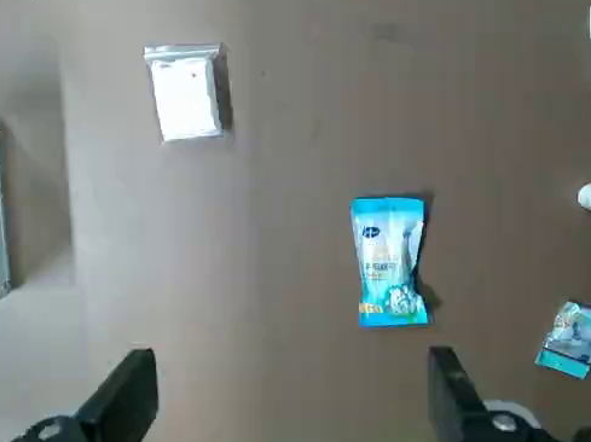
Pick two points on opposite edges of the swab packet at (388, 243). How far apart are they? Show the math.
Real size ~ 17.3 cm
Opposite edges: (387, 197), (392, 325)
Apparent size = sqrt((392 - 387)**2 + (325 - 197)**2) = 128 px
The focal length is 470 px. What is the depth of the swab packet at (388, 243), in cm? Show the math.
Distance = focal length * real size / apparent size = 470 * 17.3 / 128 = 63.5 cm
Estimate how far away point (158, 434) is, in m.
0.681
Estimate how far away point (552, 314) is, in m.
0.630
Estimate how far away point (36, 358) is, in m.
0.665
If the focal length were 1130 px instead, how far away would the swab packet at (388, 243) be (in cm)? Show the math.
Distance = focal length * real size / apparent size = 1130 * 17.3 / 128 = 152.7 cm
